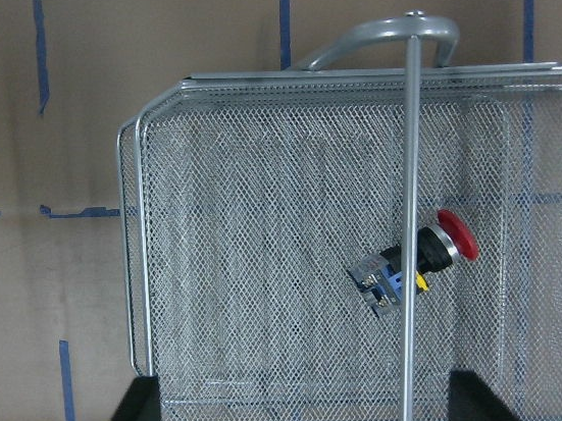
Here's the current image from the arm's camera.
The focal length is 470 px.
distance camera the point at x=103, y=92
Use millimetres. 469 mm.
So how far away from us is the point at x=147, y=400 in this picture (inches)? 5.1 in.
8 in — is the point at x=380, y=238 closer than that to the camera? No.
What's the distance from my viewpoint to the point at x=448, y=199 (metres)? 0.453 m.
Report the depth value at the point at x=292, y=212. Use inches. 17.9 in.
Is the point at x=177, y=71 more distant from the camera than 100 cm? No.
